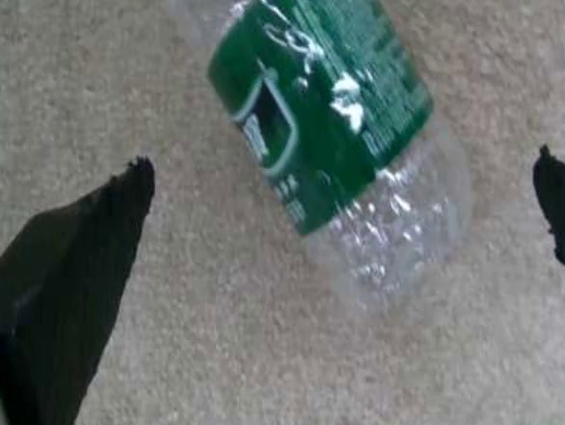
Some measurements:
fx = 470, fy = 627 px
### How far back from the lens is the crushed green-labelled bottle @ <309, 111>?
15 cm

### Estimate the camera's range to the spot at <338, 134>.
15 cm

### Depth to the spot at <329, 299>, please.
21 cm

